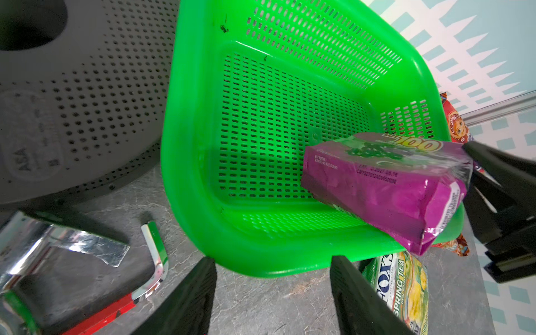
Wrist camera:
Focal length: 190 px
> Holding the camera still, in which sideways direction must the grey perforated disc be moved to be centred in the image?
Right.
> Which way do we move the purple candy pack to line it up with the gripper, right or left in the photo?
Left.
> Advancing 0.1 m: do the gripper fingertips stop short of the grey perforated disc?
No.
